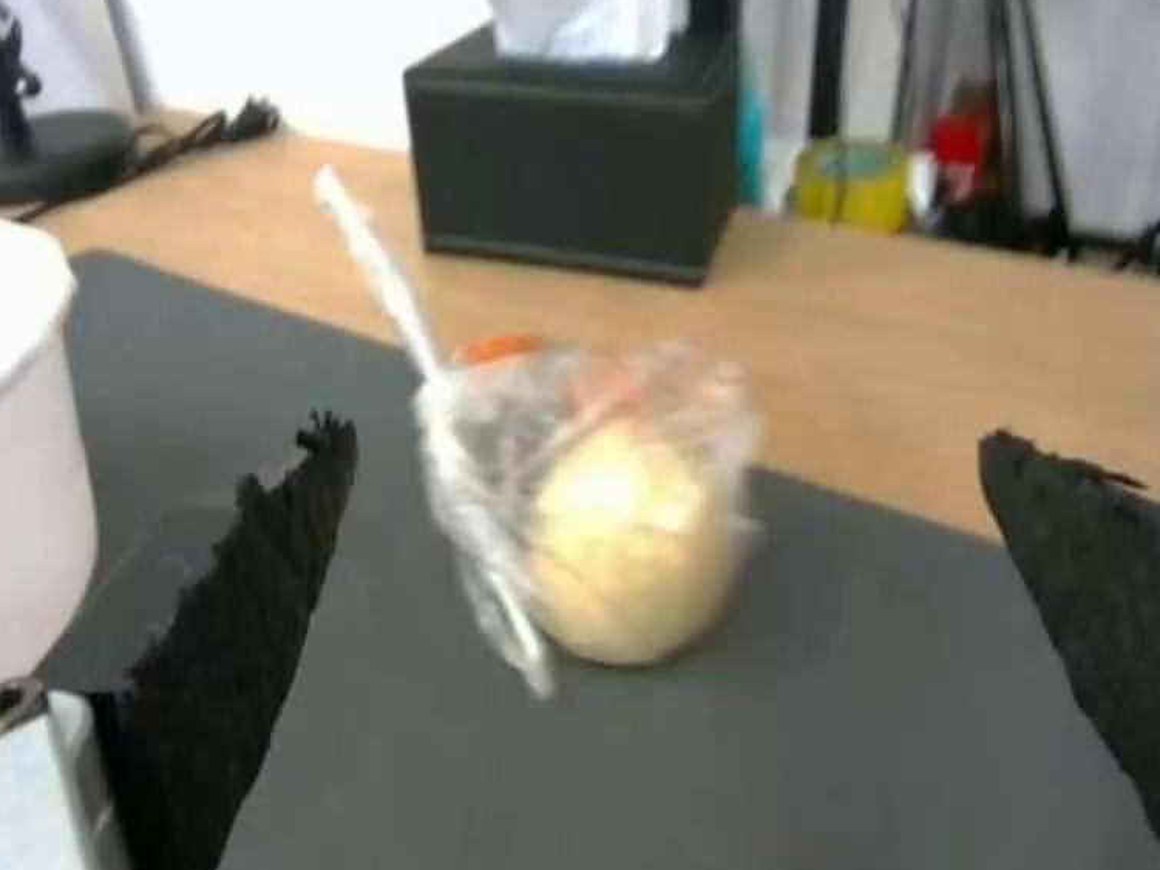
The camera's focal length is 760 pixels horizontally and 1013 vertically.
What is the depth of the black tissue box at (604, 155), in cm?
50.8
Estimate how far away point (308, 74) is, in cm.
73.9
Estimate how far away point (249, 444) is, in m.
0.382
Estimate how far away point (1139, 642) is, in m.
0.088
